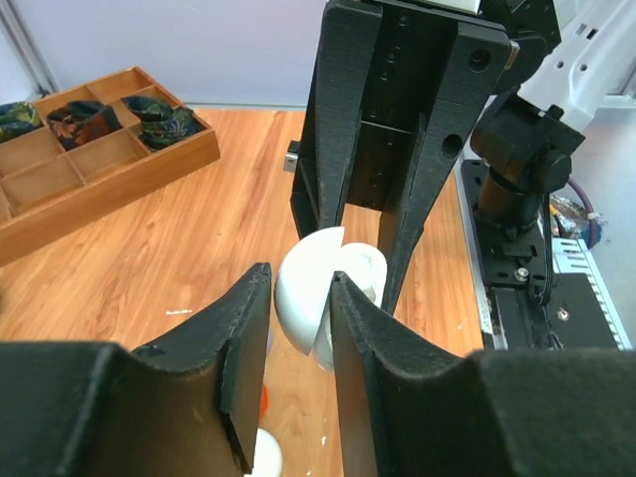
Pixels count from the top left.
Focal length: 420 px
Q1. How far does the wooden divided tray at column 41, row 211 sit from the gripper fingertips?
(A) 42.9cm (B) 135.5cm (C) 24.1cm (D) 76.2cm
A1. (A)

